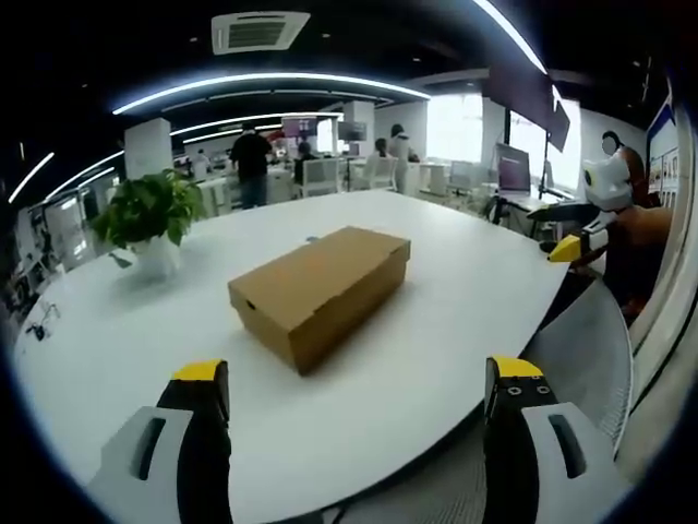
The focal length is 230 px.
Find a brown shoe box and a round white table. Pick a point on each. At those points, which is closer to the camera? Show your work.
Brown shoe box: pixel (319, 290), depth ≈ 29.7 cm
Round white table: pixel (436, 328), depth ≈ 35.2 cm
Depths: 29.7 < 35.2
Closer: brown shoe box
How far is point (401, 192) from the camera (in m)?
3.752
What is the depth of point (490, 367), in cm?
9.4
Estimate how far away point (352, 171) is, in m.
3.850
